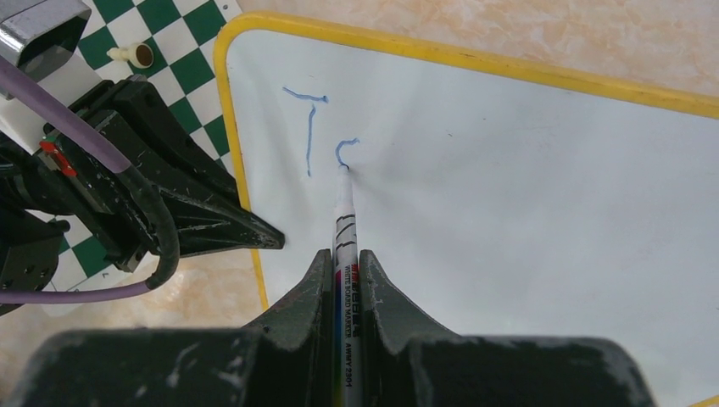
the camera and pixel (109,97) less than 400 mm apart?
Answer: Yes
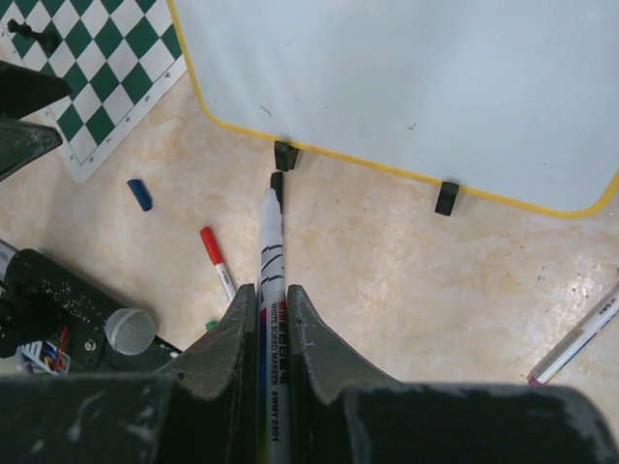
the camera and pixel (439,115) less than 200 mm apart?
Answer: No
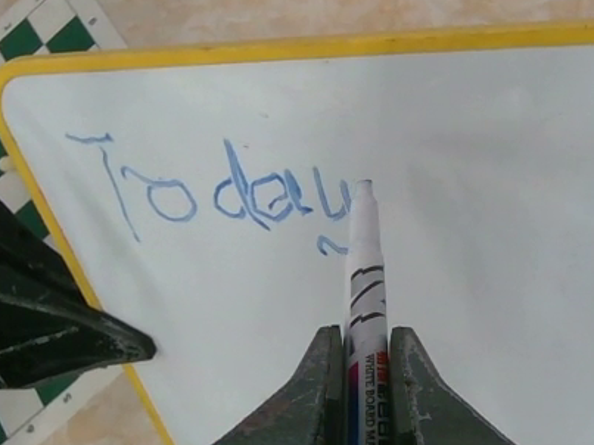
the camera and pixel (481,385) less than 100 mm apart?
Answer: No
